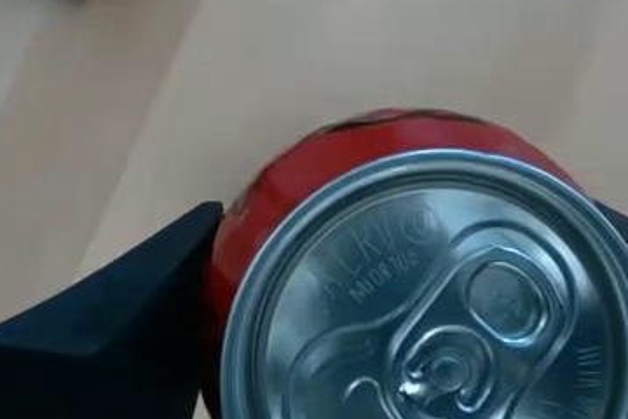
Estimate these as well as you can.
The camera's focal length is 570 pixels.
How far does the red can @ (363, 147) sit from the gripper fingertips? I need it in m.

That's about 0.034 m.

